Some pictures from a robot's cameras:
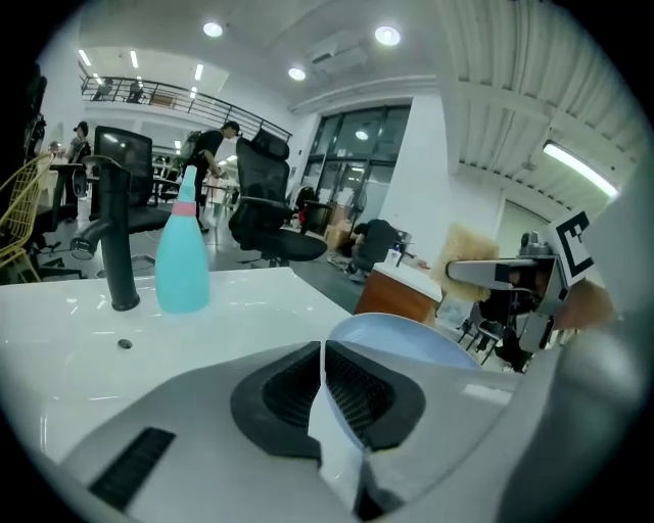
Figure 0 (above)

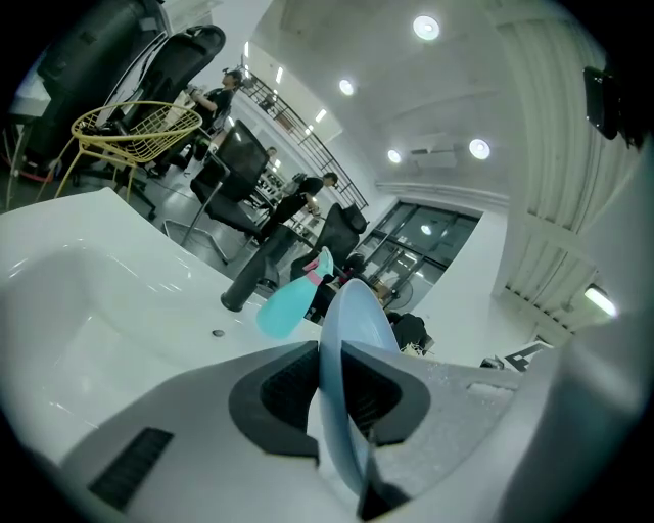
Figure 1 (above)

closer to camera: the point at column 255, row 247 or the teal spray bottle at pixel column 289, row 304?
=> teal spray bottle at pixel column 289, row 304
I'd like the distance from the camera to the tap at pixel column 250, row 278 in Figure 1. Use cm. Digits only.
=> 24.5
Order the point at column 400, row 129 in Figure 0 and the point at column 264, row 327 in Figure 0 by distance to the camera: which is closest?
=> point at column 264, row 327 in Figure 0
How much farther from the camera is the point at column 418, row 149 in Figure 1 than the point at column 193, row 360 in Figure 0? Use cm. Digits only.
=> 307.1
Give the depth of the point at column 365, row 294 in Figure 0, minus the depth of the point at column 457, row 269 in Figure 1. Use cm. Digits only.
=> -182.7
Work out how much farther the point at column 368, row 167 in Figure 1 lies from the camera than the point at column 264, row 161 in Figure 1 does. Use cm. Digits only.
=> 421.6
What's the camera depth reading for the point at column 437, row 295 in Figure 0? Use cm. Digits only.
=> 65.9
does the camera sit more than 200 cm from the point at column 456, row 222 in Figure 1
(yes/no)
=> yes
